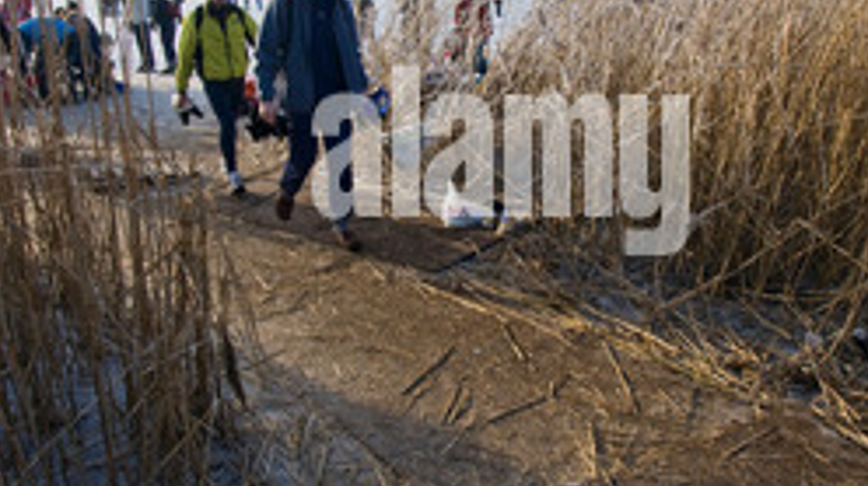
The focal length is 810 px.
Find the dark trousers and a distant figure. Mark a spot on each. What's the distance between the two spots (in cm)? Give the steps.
Dark trousers: pixel (309, 155), depth ≈ 474.4 cm
Distant figure: pixel (309, 71), depth ≈ 454.9 cm
Difference in the image plane ≈ 46.3 cm
Depth difference = 474.4 - 454.9 = 19.5 cm
Total distance = sqrt(difference in the image plane^2 + depth difference^2) = sqrt(46.3^2 + 19.5^2) = 50.2 cm
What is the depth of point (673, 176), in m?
4.107
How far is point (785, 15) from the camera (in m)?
3.736
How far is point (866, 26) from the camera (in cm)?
361.7
